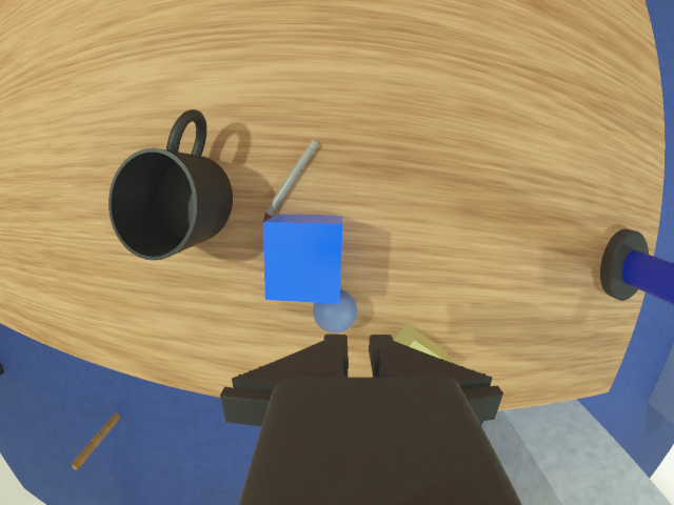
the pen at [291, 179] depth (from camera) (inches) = 10.4
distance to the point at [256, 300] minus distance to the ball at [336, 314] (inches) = 1.6
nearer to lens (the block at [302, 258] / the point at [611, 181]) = block at [302, 258]
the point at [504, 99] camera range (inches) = 9.9
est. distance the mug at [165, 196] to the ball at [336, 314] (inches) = 7.8
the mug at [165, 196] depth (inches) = 10.7
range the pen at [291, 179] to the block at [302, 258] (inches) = 3.2
